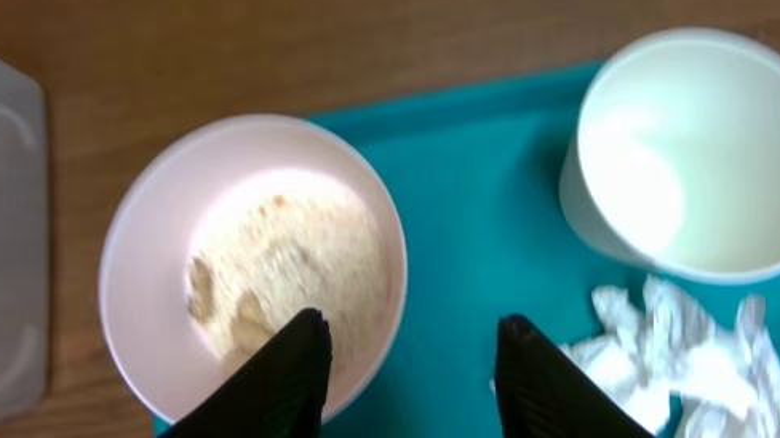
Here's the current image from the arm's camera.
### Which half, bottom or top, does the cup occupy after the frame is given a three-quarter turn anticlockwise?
Bottom.

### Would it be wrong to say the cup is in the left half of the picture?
Yes.

